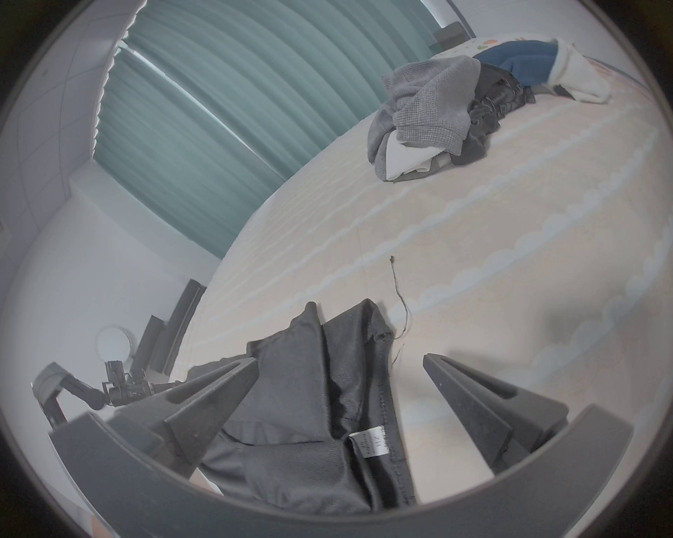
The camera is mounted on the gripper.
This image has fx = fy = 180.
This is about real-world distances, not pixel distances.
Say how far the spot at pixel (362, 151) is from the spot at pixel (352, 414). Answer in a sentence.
It comes to 0.570m.

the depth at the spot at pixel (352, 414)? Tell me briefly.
Somewhere near 0.112m.

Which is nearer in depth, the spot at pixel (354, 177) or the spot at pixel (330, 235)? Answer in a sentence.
I'd say the spot at pixel (330, 235).

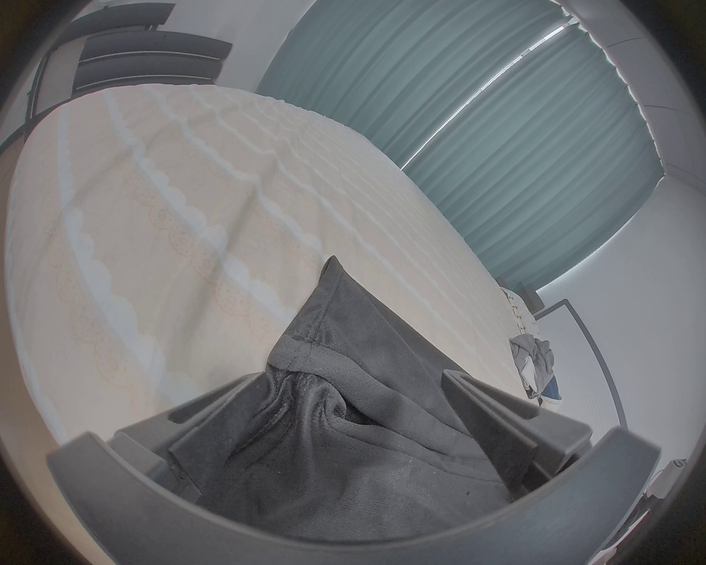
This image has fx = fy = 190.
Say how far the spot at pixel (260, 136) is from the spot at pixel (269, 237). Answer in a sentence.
It comes to 0.225m.

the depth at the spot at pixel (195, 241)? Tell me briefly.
Somewhere near 0.104m.

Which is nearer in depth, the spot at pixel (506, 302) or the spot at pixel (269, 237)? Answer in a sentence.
I'd say the spot at pixel (269, 237).

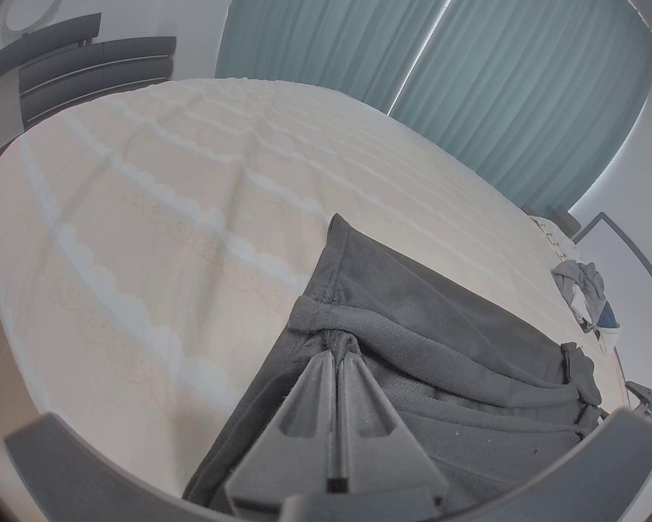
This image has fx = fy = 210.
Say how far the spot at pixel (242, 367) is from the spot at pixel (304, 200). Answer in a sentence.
It comes to 0.149m.

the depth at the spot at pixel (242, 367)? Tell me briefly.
Somewhere near 0.092m.

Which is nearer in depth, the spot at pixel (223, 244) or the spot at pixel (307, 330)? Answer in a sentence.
I'd say the spot at pixel (307, 330).

